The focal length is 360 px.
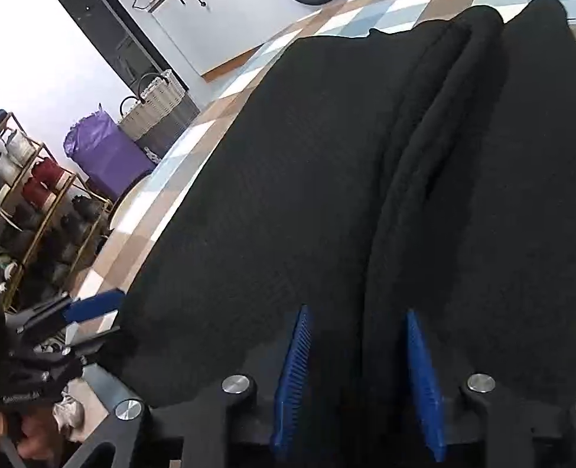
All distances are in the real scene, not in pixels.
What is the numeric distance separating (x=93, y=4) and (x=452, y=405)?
12.057ft

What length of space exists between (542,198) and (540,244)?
0.077 feet

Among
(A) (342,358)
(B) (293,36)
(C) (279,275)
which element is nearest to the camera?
(A) (342,358)

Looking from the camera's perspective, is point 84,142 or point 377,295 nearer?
point 377,295

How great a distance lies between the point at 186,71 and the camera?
3002mm

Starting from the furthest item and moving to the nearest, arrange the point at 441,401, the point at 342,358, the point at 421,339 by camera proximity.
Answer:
the point at 342,358 > the point at 421,339 > the point at 441,401

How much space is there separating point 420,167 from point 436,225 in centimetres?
3.2

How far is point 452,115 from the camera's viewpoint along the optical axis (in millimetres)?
172

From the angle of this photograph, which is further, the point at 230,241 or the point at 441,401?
the point at 230,241

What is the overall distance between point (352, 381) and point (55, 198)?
167.2 centimetres

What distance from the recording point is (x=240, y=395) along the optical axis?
0.075m

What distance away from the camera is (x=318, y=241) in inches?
6.75

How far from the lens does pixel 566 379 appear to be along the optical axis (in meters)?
0.086

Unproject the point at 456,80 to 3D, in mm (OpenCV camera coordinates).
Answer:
(96, -91, 181)

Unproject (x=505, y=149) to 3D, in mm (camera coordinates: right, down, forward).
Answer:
(103, -41, 147)

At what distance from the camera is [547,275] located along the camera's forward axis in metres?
0.107

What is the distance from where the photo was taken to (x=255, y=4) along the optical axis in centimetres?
219.0

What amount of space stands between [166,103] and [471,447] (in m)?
1.718

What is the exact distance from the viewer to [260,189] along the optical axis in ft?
0.737

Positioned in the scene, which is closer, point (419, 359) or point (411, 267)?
point (419, 359)

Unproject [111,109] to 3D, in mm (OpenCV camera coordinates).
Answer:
(-1041, -693, 1818)

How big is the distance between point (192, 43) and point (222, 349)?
3.204 meters

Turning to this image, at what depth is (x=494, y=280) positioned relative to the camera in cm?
11.9
